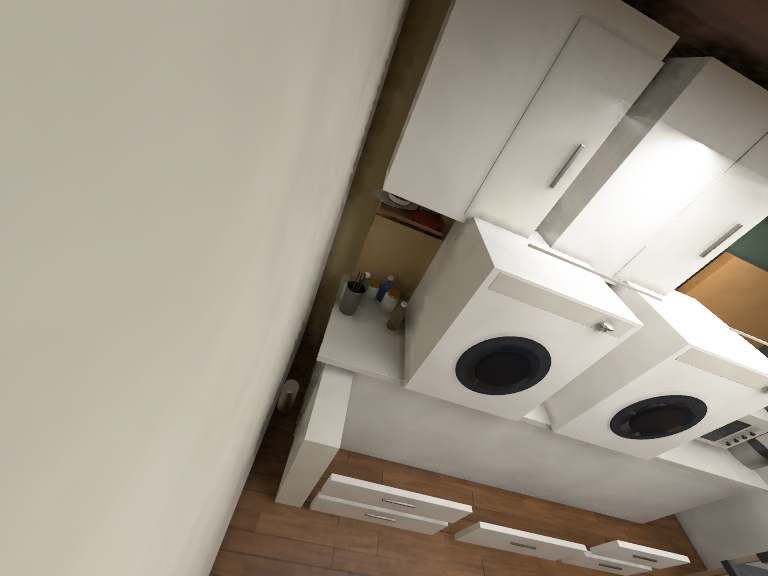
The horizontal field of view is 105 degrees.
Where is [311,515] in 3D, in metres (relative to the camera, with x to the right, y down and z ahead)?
(-0.420, 1.318, 1.718)

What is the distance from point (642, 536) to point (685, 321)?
2253 millimetres

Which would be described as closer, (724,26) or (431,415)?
(724,26)

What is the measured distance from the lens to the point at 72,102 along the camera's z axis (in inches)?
3.48

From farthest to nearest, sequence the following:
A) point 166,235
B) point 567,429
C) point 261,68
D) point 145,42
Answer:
1. point 567,429
2. point 261,68
3. point 166,235
4. point 145,42

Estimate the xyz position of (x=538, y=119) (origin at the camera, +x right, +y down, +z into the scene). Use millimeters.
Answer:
(586, -639, 1124)

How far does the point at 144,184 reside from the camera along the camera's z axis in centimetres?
12.8

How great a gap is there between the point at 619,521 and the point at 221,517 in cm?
308.2

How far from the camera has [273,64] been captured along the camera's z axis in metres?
0.210

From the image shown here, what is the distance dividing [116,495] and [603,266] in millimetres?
1832

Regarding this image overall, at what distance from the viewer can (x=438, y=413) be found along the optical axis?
1.711 meters

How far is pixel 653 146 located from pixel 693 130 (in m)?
0.128

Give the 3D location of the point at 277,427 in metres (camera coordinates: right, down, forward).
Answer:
(-0.720, 0.943, 2.005)

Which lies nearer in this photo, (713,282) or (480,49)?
(480,49)

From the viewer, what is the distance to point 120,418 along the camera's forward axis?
174 millimetres

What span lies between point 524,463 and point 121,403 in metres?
2.412

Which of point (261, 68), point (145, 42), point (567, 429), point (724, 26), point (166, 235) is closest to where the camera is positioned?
point (145, 42)

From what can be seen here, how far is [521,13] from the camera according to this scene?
0.959 meters

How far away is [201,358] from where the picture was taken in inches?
10.78

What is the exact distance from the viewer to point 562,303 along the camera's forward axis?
109.4 centimetres

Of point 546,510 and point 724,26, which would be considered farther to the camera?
point 546,510

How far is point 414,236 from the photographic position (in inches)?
68.43

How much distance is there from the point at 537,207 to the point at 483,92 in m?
0.535
